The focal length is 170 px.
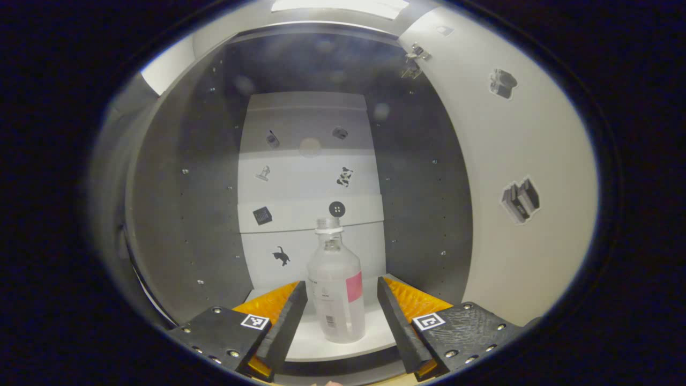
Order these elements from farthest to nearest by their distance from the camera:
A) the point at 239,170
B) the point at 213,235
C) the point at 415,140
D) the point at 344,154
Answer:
the point at 344,154
the point at 239,170
the point at 415,140
the point at 213,235

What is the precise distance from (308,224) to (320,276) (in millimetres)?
252

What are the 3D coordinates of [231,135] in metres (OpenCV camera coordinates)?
(-0.258, -0.158, 0.317)

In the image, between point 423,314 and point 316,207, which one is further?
point 316,207

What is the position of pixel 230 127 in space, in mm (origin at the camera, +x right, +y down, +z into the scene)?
(-258, -178, 308)

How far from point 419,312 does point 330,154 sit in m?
0.432

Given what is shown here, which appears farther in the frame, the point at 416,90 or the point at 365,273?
the point at 365,273

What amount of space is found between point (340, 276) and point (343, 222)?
0.267m

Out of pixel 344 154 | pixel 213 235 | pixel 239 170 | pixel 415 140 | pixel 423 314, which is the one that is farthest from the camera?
pixel 344 154

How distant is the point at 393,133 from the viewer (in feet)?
1.180

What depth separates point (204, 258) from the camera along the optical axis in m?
0.178

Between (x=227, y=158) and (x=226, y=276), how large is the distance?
0.276 meters

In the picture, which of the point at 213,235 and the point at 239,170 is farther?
the point at 239,170

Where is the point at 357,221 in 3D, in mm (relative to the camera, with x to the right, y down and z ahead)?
(40, 77, 433)

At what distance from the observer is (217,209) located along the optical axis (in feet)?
0.839

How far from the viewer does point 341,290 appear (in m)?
0.154

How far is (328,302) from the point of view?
0.503 feet

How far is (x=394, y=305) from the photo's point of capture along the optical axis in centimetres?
9.6

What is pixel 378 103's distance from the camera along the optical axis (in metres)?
0.402

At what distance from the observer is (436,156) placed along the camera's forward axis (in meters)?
0.240

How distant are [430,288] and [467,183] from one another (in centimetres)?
23.0

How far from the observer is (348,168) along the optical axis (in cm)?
45.1

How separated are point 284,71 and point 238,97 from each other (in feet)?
0.479
